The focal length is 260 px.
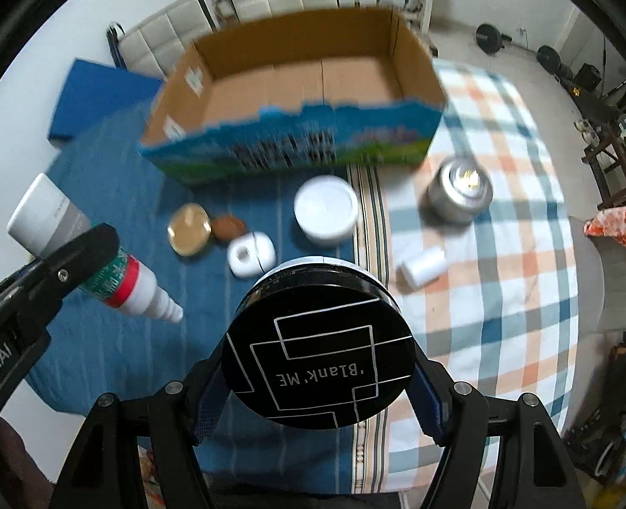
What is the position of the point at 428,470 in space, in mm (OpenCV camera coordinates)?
(141, 262, 206)

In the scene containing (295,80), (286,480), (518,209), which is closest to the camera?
(286,480)

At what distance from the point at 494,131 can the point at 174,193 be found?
49.5 centimetres

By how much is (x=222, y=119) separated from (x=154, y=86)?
495 millimetres

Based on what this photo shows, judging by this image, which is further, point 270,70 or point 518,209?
point 270,70

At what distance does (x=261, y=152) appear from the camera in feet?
0.875

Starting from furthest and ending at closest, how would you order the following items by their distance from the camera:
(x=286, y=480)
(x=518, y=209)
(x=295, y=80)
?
(x=295, y=80) > (x=518, y=209) > (x=286, y=480)

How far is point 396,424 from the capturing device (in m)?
0.230

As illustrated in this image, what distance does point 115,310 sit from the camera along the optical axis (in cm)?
31.0

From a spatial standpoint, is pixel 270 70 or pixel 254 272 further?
pixel 270 70

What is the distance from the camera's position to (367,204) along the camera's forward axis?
0.290m

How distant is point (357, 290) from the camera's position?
0.237ft

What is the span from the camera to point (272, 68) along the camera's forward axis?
1.187 ft

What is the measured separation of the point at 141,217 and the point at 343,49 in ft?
1.422

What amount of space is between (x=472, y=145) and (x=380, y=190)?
165mm

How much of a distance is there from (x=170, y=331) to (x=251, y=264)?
15.0 cm

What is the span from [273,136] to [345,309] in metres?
0.218

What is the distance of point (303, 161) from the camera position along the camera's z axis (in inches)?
11.43

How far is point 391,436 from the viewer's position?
0.227m

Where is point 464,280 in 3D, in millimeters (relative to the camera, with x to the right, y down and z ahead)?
(173, 28, 256)

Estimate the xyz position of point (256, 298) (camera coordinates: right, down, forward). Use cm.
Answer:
(-1.7, 1.3, 7.6)

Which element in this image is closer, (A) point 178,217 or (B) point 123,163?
(A) point 178,217

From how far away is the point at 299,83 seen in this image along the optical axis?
34.5 cm
